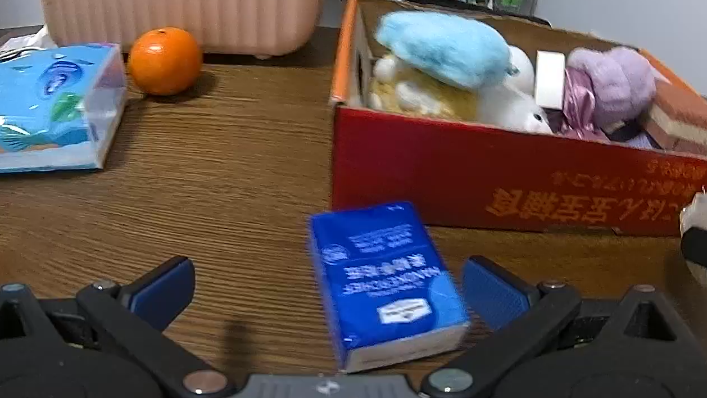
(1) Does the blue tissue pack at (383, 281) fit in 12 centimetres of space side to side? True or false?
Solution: true
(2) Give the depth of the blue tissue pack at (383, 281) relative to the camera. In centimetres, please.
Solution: Around 16.7 centimetres.
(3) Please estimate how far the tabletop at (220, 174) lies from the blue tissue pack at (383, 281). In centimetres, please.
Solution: Somewhere around 13.6 centimetres.
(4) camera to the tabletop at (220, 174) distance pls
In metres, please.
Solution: Roughly 0.260 metres.
